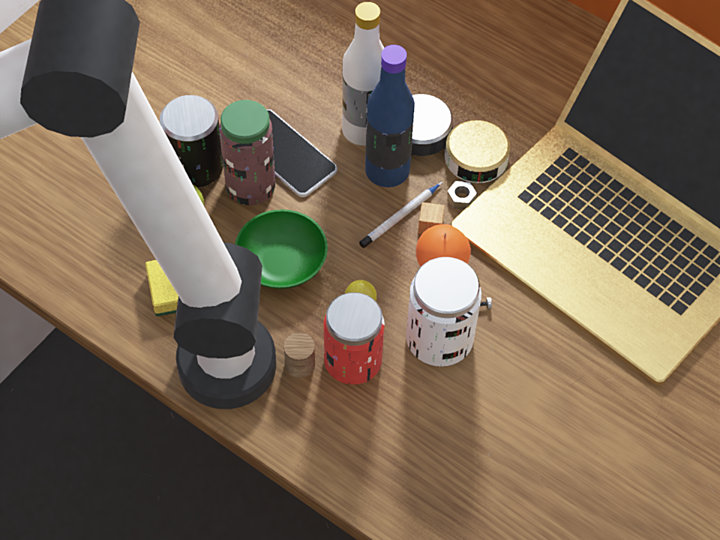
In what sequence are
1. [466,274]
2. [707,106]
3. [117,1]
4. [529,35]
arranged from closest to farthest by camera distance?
1. [117,1]
2. [466,274]
3. [707,106]
4. [529,35]

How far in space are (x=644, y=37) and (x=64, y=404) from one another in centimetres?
126.1

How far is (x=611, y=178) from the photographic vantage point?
1.838 meters

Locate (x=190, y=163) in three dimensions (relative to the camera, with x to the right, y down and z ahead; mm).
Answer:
(-218, -137, 1781)

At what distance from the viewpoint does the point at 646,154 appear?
1.820 metres

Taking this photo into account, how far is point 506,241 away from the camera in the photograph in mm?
1783

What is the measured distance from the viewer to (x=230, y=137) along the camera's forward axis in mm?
1703

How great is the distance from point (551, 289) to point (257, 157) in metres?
0.404

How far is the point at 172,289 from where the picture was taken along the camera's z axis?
171.7 cm

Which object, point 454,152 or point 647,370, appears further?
point 454,152

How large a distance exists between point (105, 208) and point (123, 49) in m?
0.637

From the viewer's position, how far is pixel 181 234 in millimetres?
1395

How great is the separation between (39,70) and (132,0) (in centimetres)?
87.5

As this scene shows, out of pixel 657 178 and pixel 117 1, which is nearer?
pixel 117 1

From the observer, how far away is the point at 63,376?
8.258ft

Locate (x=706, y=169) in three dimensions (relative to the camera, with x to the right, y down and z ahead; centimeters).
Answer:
(44.3, -12.9, 177.9)

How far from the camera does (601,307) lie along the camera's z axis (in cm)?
173.2
